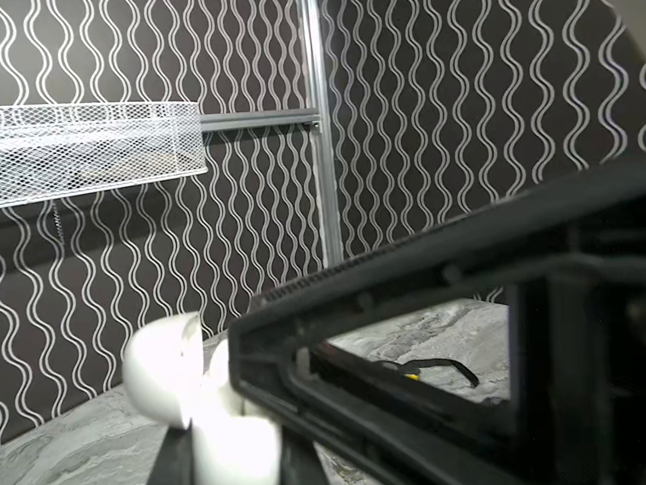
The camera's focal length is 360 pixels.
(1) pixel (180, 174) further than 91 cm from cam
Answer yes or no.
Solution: No.
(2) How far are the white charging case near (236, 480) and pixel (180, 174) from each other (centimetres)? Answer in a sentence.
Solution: The distance of the white charging case near (236, 480) from pixel (180, 174) is about 51.8 cm.
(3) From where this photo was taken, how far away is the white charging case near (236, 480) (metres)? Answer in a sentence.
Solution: From where the picture was taken, the white charging case near (236, 480) is about 0.073 m away.
